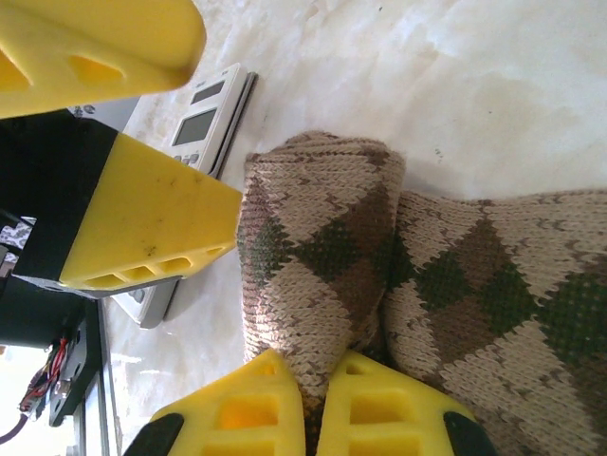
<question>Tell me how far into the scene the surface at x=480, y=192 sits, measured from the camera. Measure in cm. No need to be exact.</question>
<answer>Approximately 10 cm</answer>
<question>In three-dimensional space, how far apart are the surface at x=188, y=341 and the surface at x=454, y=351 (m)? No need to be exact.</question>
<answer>Approximately 0.14 m</answer>
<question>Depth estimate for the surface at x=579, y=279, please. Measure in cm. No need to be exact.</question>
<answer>Approximately 7 cm</answer>
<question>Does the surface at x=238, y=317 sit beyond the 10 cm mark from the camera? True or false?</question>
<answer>True</answer>
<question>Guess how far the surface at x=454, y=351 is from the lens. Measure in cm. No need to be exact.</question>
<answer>Approximately 8 cm</answer>
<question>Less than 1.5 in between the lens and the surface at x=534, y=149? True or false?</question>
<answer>False</answer>
